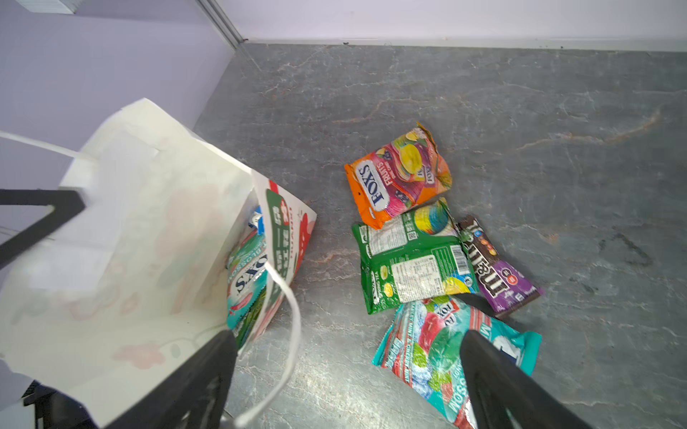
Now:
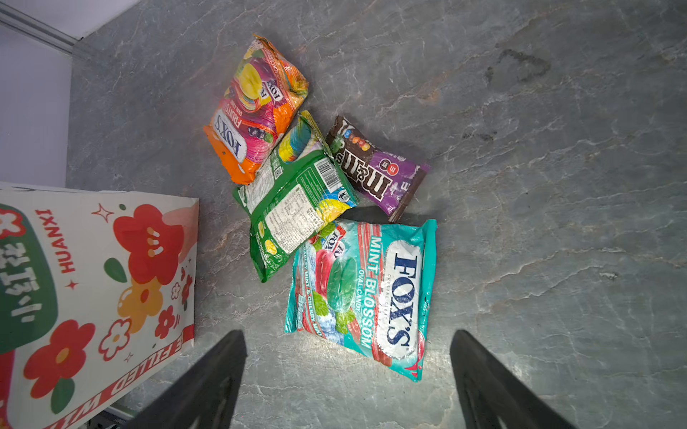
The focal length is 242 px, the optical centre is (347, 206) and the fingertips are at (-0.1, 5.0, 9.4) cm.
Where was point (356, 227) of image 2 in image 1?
[469, 310]
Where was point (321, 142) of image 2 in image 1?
[456, 230]
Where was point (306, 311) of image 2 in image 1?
[401, 355]
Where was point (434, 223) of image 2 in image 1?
[538, 337]
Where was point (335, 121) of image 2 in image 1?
[466, 217]
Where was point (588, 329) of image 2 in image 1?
out of view
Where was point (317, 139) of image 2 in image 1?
[453, 226]
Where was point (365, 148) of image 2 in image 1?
[492, 253]
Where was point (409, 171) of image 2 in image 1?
[525, 287]
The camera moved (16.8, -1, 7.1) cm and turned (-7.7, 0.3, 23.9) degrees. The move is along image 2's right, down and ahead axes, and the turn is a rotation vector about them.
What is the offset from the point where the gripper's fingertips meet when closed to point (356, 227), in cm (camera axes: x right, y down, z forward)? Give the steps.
In image 1: (469, 310)
Lens distortion: small
With the camera's turn undone = (469, 310) rotated by (7.7, -0.3, -23.9) degrees = (488, 219)
Disparity in x = 488 − 356 = 132 px
Pixels from centre = 488 − 347 = 141 px
Depth = (focal length × move right − pixels from centre × move ahead) ÷ disparity = (242 × 16.8 − 141 × 7.1) ÷ 132 = (4065.6 − 1001.1) ÷ 132 = 3064.5 ÷ 132 = 23.2 cm
Right of the camera = (x − centre x) × depth ÷ focal length = (356 − 347) × 23.2 ÷ 242 = 0.9 cm
Down from the camera = (y − centre y) × depth ÷ focal length = (227 − 206) × 23.2 ÷ 242 = 2.0 cm
Offset = (right, down, depth) − fingertips = (0.9, 2.0, 23.2) − (-0.1, 5.0, 9.4) = (1.0, -3.0, 13.8) cm
Would closing now pinch that exact spot? no
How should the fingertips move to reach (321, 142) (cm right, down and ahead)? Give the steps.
In image 1: (456, 230)
Lens distortion: small
With the camera's turn undone = (456, 230) rotated by (7.7, -0.3, -23.9) degrees = (449, 152)
Disparity in x = 449 − 321 = 128 px
Pixels from centre = 449 − 347 = 102 px
Depth = (focal length × move right − pixels from centre × move ahead) ÷ disparity = (242 × 16.8 − 102 × 7.1) ÷ 128 = (4065.6 − 724.2) ÷ 128 = 3341.4 ÷ 128 = 26.1 cm
Right of the camera ≈ -2.8 cm
Down from the camera ≈ -6.5 cm
Offset = (right, down, depth) − fingertips = (-2.8, -6.5, 26.1) − (-0.1, 5.0, 9.4) = (-2.7, -11.5, 16.7) cm
Would closing now pinch that exact spot? no
